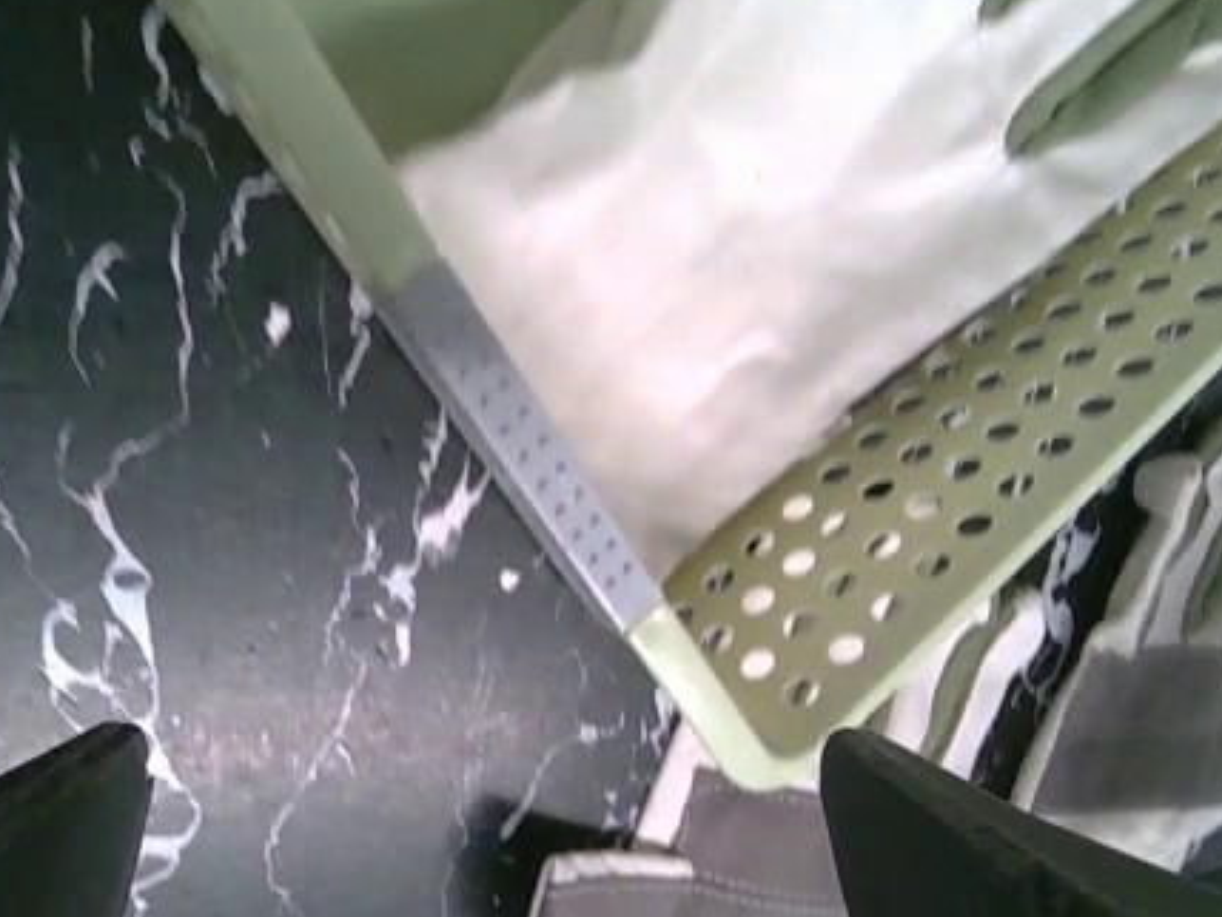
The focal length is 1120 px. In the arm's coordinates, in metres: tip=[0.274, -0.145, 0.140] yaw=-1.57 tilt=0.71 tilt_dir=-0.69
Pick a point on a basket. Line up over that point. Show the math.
Basket: at (354, 35)
Where the gripper would land: (217, 521)
Offset right in the image: about 0.034 m
Offset up in the image: about 0.102 m
Image right, in the arm's axes = (cos(yaw), sin(yaw)) = (cos(-1.57), sin(-1.57)) = (0.001, -1.000)
Image up, in the arm's axes = (-sin(yaw), cos(yaw)) = (1.000, 0.001)
Move = offset right * image right + offset up * image up = 0.034 * (0.001, -1.000) + 0.102 * (1.000, 0.001) = (0.102, -0.034) m
Goal = tip + move = (0.274, -0.145) + (0.102, -0.034) = (0.376, -0.179) m
Length of the move = sqrt(0.102^2 + (-0.034)^2) = 0.108 m
Already lined up (within 0.02 m)? 0.108 >= 0.02, so no
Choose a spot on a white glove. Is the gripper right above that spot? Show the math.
White glove: at (1146, 756)
Where the gripper would land: (217, 521)
Offset right in the image: about 0.380 m
Offset up in the image: about -0.147 m
Image right, in the arm's axes = (cos(yaw), sin(yaw)) = (cos(-1.57), sin(-1.57)) = (0.001, -1.000)
Image up, in the arm's axes = (-sin(yaw), cos(yaw)) = (1.000, 0.001)
Move = offset right * image right + offset up * image up = 0.380 * (0.001, -1.000) + (-0.147) * (1.000, 0.001) = (-0.147, -0.380) m
Goal = tip + move = (0.274, -0.145) + (-0.147, -0.380) = (0.127, -0.525) m
Length of the move = sqrt((-0.147)^2 + (-0.380)^2) = 0.407 m
Lined up (within 0.02 m)? 0.407 >= 0.02, so no
